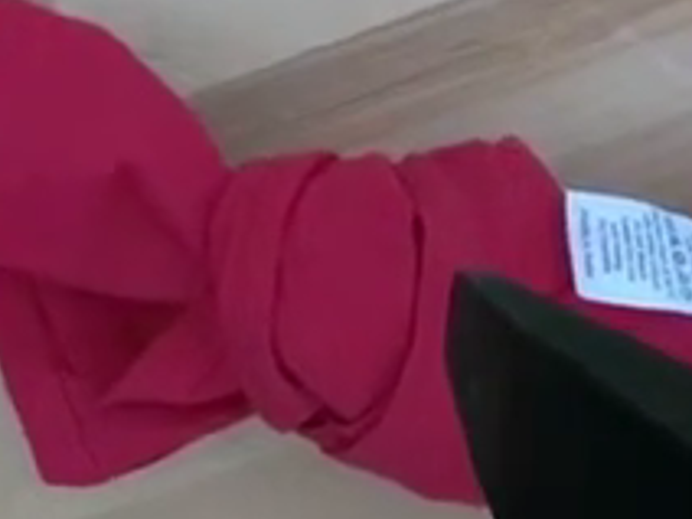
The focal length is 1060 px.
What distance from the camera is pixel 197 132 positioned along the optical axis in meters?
0.231

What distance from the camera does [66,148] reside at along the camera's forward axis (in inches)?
8.30

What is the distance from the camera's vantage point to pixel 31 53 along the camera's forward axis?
0.687 feet

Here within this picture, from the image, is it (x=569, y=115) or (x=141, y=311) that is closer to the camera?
(x=141, y=311)

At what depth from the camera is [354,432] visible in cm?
24.0

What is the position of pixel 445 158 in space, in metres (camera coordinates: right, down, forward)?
(0.021, -0.023, 0.244)

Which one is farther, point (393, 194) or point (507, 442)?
point (393, 194)

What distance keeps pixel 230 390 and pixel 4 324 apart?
2.36 inches

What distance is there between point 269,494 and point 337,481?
0.018 metres

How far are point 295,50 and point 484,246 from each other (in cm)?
7.0

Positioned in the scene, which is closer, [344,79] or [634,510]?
[634,510]

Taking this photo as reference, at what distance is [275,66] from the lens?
0.263 metres

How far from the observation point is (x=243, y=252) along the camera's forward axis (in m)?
0.224

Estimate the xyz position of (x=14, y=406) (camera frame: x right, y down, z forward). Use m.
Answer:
(-0.082, 0.037, 0.257)

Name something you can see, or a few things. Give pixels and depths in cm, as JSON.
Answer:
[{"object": "knotted red cloth", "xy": [341, 298], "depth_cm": 22.7}]

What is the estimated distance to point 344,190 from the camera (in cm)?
23.1

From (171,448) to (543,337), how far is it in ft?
0.593

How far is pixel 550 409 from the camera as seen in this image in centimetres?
9.3
